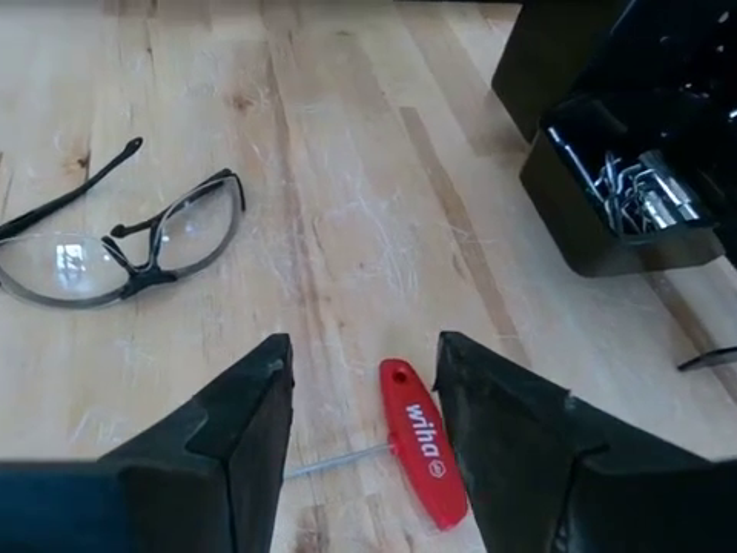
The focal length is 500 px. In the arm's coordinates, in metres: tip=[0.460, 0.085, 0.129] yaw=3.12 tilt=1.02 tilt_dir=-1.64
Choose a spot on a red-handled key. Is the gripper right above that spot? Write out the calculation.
Red-handled key: pixel (426, 438)
Going straight down, the gripper lands at: (317, 501)
Offset right in the image ~ 0.047 m
Offset up in the image ~ 0.024 m
Image right, in the arm's axes = (cos(yaw), sin(yaw)) = (cos(3.12), sin(3.12)) = (-1.000, 0.022)
Image up, in the arm's axes = (-sin(yaw), cos(yaw)) = (-0.022, -1.000)
Move = offset right * image right + offset up * image up = 0.047 * (-1.000, 0.022) + 0.024 * (-0.022, -1.000) = (-0.048, -0.023) m
Target = tip + move = (0.460, 0.085) + (-0.048, -0.023) = (0.412, 0.062) m
Length of the move = sqrt((-0.048)**2 + (-0.023)**2) = 0.053 m
Lined up (within 0.02 m)? 0.053 >= 0.02, so no
